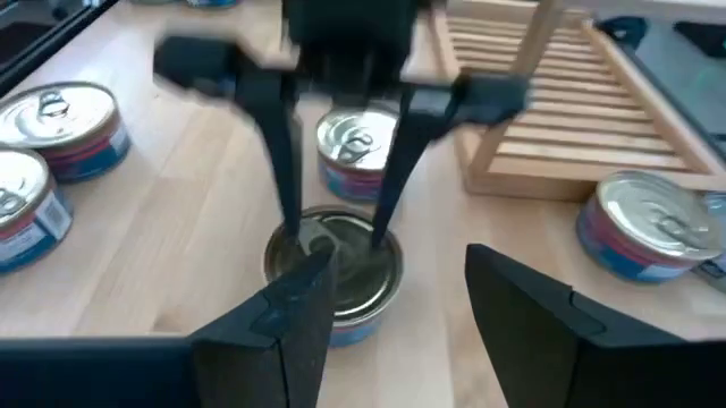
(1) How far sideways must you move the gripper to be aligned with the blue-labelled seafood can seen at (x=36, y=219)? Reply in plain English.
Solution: 22.5 centimetres to the left or so.
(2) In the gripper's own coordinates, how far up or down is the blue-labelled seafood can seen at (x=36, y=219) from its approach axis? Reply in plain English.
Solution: Go 3.7 centimetres down.
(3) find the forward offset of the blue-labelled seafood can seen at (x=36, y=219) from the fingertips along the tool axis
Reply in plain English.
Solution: Still 12.2 centimetres.
